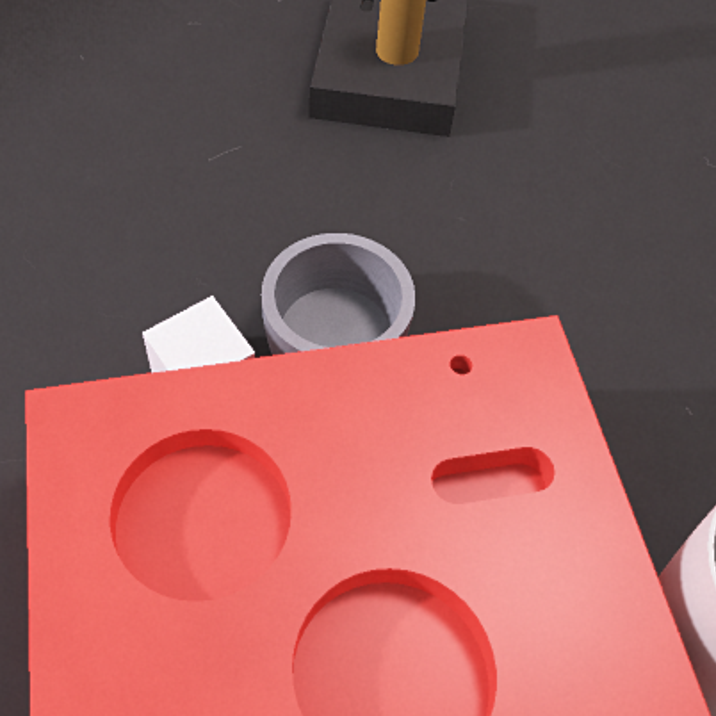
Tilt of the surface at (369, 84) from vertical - 89°
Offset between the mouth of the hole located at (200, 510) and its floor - 1 centimetre
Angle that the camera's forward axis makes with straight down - 31°
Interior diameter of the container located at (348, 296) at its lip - 4 centimetres
